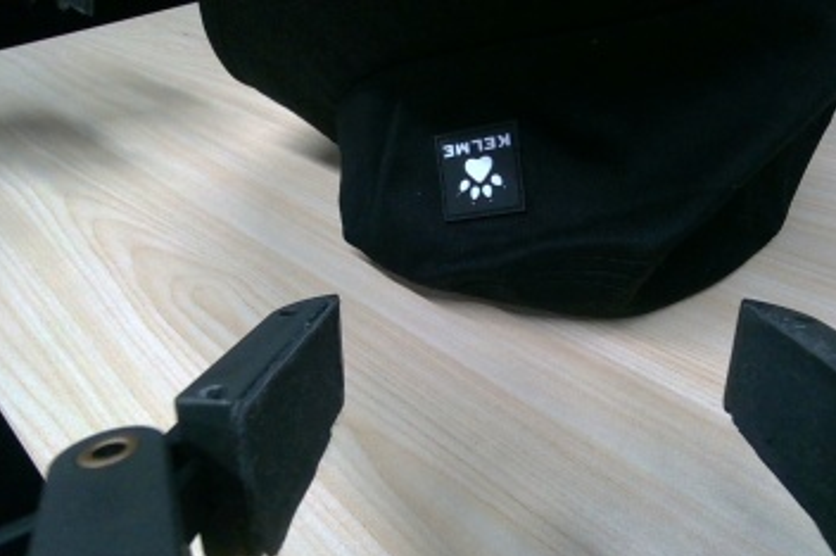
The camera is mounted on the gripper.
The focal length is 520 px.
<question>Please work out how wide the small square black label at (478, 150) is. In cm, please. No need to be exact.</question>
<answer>About 3 centimetres.</answer>
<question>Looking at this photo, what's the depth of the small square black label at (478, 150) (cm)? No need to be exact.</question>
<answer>About 18 centimetres.</answer>
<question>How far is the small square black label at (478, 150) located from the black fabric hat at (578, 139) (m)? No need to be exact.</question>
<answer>About 0.03 metres.</answer>
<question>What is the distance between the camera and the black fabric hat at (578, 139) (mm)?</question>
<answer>About 171 millimetres.</answer>
